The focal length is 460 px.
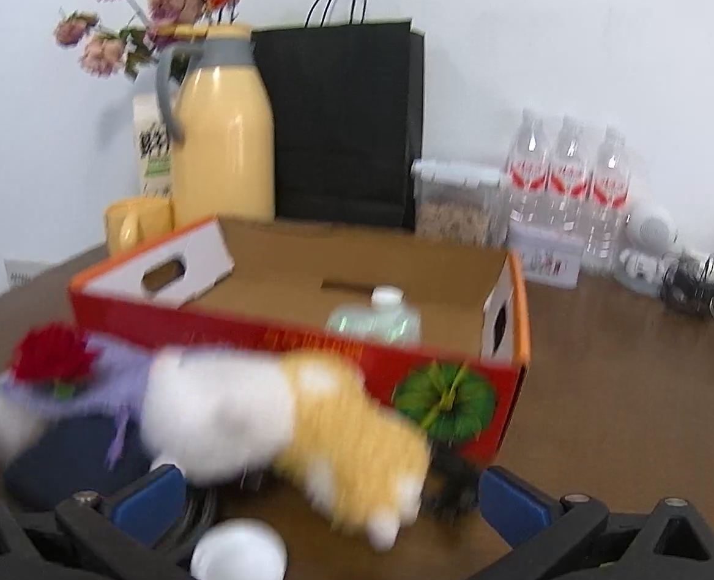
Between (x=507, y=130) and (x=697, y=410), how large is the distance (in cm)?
48.1

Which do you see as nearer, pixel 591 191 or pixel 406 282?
pixel 406 282

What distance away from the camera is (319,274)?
49.1 centimetres

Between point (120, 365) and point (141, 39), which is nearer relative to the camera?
point (120, 365)

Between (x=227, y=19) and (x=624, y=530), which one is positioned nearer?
(x=624, y=530)

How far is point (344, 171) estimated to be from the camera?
24.69 inches

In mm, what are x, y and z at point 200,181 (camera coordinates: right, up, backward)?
(-192, 140, -535)

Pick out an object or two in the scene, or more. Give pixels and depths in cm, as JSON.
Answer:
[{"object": "small white cup", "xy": [240, 560], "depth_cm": 16.4}, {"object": "open red cardboard box", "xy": [272, 336], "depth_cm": 25.8}, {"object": "dark blue pouch", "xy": [76, 459], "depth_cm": 16.2}, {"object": "red flower", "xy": [52, 358], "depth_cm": 20.9}, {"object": "greenish bottle", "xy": [374, 319], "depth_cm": 29.6}]

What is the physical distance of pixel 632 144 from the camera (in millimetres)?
579

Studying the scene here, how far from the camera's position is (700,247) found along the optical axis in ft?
1.926

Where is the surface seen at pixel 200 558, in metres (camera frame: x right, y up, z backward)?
(-0.067, -0.113, -0.161)

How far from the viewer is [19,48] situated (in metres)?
0.833

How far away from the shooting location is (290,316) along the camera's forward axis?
42.4cm

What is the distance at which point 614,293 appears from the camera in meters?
0.562

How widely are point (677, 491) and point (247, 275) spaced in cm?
46.8

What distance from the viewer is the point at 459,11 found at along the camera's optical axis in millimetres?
592

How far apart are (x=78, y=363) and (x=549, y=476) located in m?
0.284

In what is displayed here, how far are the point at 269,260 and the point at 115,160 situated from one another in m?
0.620
